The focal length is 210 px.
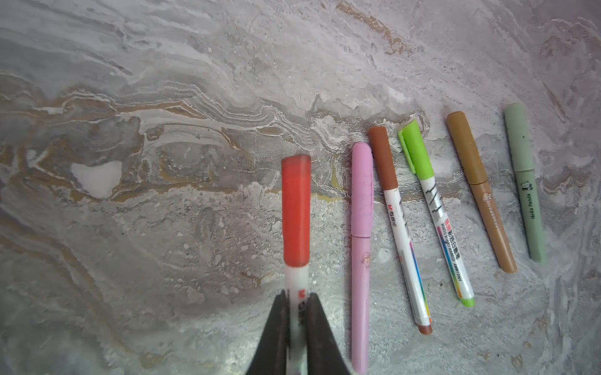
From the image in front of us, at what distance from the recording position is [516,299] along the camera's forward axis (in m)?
0.190

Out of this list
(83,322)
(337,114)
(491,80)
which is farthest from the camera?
(491,80)

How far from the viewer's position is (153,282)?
11.1 centimetres

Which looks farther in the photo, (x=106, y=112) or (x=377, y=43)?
(x=377, y=43)

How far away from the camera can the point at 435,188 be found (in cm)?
15.7

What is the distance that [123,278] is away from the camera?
10.7 centimetres

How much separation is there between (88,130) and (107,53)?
40 mm

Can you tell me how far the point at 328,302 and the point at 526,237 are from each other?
0.207 meters

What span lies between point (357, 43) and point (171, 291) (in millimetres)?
195

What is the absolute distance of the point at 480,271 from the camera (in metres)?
0.179

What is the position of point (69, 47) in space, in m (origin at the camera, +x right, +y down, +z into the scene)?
(-0.117, -0.065, 0.107)

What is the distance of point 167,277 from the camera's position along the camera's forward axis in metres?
0.113

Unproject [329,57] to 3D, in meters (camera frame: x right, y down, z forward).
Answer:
(0.023, -0.085, 0.151)

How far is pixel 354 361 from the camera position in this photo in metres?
0.136

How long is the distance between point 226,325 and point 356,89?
16.8 cm

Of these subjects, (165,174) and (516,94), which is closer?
(165,174)

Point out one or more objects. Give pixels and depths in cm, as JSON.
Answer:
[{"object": "red-capped pen", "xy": [296, 211], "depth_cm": 7.6}, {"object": "brown-capped white pen", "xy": [400, 227], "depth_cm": 14.7}, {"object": "pale green pen", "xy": [525, 181], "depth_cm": 19.1}, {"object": "pink pen", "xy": [361, 243], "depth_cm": 13.6}, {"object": "green-capped white pen", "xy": [436, 211], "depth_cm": 15.9}, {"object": "tan pen", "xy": [481, 194], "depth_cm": 17.4}]

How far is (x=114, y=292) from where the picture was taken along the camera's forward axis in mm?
106
